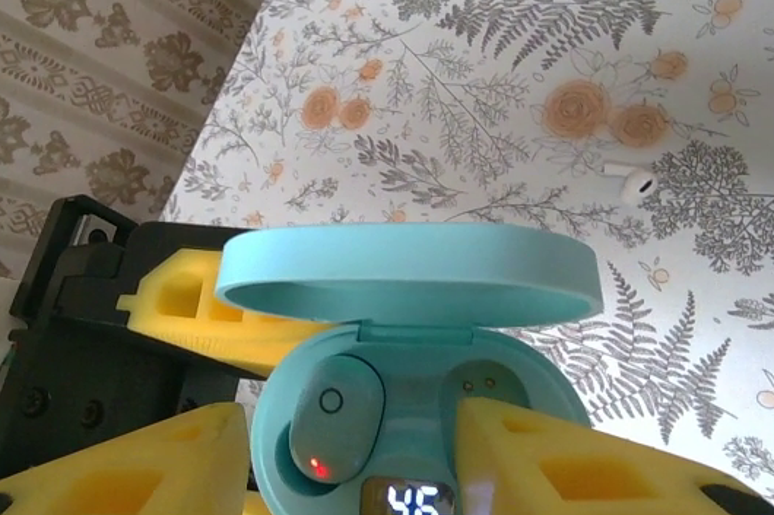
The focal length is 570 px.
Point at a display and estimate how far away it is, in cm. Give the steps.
Pixel: (396, 505)
Endpoints: (361, 501), (453, 511)
Apparent span = √((453 - 361)² + (511 - 501)²) = 93 px
Physical span ≈ 1.5 cm
Depth = focal length · physical span / apparent span = 570 · 1.5 / 93 = 9.2 cm
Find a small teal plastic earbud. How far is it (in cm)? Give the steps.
Pixel: (338, 413)
Endpoints: (318, 480), (356, 357)
Apparent span = √((356 - 318)² + (480 - 357)²) = 129 px
Physical span ≈ 2.1 cm
Depth = focal length · physical span / apparent span = 570 · 2.1 / 129 = 9.3 cm
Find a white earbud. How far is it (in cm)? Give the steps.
Pixel: (640, 184)
Endpoints: (622, 164), (645, 197)
Apparent span = √((645 - 622)² + (197 - 164)²) = 40 px
Physical span ≈ 2.4 cm
Depth = focal length · physical span / apparent span = 570 · 2.4 / 40 = 34.2 cm
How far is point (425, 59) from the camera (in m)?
0.445
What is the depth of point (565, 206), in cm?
34.9
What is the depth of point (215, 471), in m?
0.073
